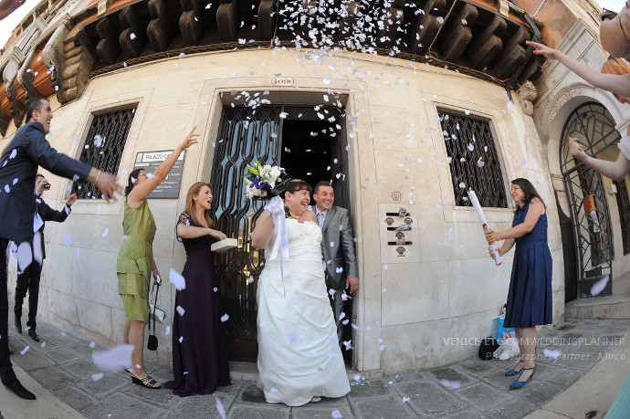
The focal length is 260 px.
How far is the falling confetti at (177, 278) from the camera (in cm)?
283.7
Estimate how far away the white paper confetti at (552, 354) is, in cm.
276.4
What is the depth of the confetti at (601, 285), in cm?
370.5
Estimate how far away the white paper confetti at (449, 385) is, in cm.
262.0
